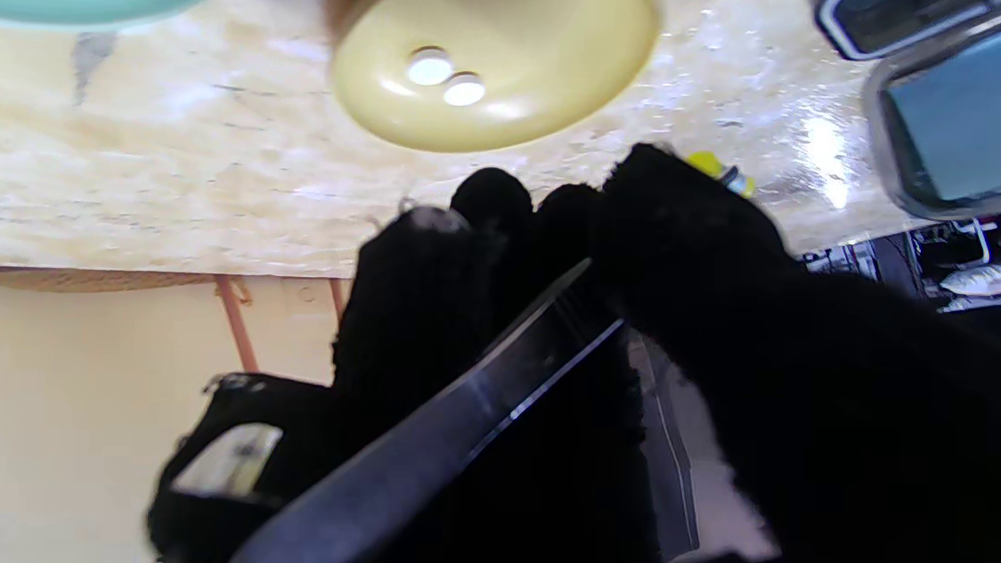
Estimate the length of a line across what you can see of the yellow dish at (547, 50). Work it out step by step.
Actual size ≈ 9.8 cm
Edges: (330, 61), (647, 61)
Size in pixels = 647 − 330 = 317 px
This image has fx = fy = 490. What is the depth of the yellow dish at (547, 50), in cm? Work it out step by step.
Depth = focal length × actual size ÷ size in pixels = 490 × 9.8 ÷ 317 = 15.1 cm
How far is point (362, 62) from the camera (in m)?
0.143
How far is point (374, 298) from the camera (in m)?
0.077
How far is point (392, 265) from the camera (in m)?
0.079
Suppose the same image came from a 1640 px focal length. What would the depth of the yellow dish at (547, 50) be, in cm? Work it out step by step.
Depth = focal length × actual size ÷ size in pixels = 1640 × 9.8 ÷ 317 = 50.7 cm
